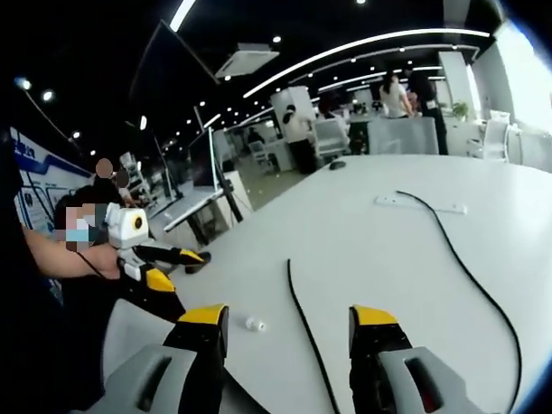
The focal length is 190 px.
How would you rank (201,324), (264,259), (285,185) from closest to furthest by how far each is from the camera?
(201,324) < (264,259) < (285,185)

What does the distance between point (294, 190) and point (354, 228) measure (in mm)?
462

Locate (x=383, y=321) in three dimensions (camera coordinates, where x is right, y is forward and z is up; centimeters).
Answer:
(5.3, 7.1, -5.6)

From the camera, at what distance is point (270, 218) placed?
27.64 inches

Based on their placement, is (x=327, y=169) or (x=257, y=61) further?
(x=257, y=61)

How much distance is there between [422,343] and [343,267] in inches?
9.05

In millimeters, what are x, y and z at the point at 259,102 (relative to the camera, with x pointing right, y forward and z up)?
(-516, 5268, 3218)

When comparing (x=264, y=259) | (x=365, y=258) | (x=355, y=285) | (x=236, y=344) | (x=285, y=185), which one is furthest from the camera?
(x=285, y=185)

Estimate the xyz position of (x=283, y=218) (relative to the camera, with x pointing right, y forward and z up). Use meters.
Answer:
(0.025, 0.666, -0.039)

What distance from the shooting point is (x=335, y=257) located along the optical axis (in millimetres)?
401

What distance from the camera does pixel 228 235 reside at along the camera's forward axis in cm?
69.2

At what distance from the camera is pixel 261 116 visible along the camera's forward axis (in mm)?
5447

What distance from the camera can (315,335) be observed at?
0.247 metres

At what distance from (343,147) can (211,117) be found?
14.188ft

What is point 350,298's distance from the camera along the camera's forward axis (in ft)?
0.947

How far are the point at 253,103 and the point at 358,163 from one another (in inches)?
209.63

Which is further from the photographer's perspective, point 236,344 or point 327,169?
point 327,169

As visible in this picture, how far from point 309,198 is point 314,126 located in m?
2.214

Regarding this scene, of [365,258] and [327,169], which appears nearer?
[365,258]

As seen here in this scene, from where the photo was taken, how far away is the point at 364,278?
1.036 feet

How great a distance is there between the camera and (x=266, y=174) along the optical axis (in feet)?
14.718

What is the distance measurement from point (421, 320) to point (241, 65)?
10.485 feet

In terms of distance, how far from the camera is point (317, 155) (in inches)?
106.09
